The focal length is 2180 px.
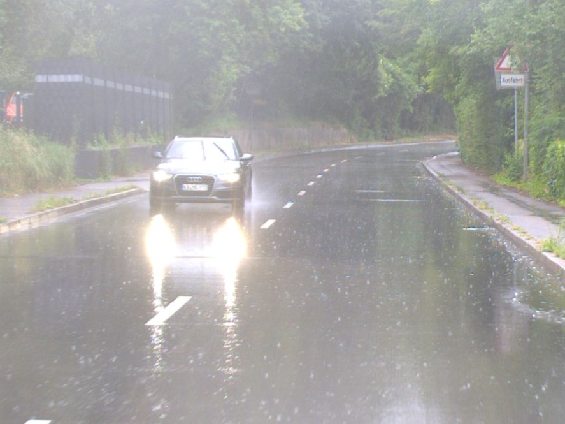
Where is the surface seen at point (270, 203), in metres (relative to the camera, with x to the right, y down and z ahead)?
(-0.26, -0.17, 45.36)

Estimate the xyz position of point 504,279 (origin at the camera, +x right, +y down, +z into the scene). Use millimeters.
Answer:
(6458, 1953, 63494)

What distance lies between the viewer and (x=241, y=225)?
43657 mm

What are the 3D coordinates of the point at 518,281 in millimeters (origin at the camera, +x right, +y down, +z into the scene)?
(5771, 1684, 53209)

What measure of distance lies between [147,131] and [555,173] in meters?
22.4

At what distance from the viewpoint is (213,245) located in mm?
43601

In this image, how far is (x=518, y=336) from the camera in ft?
174

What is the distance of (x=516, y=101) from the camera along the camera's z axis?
6377cm

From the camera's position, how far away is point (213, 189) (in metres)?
43.5

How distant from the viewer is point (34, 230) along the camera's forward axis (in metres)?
33.4

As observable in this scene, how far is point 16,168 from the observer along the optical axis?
43.1 meters

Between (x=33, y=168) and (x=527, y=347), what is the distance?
46.5ft

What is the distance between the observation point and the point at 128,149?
6057cm

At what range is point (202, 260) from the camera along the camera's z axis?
43704 millimetres

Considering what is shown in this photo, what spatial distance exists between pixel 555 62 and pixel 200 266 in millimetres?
11569

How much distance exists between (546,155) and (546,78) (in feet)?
6.16
